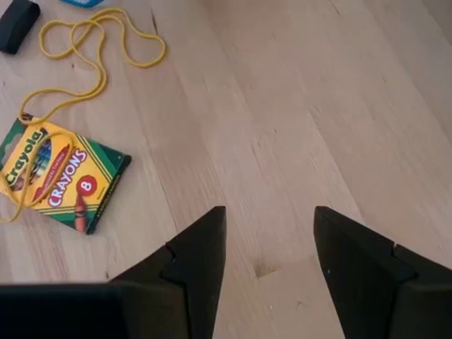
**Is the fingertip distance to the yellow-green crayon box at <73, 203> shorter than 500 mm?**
Yes.

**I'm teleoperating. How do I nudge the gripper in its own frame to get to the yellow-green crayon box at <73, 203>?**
Left: 151 mm / down: 59 mm / forward: 127 mm.

